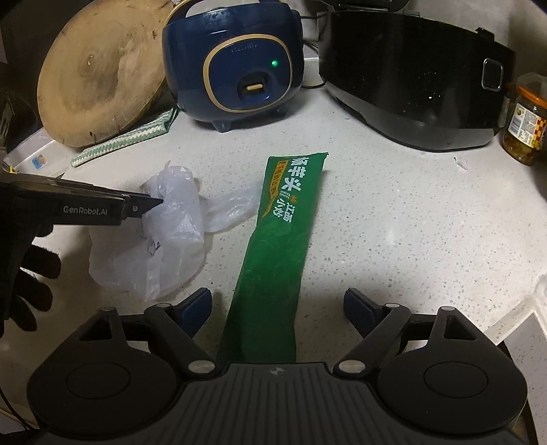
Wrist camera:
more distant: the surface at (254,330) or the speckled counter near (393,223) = speckled counter near (393,223)
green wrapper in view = yes
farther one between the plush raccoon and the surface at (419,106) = can't see any plush raccoon
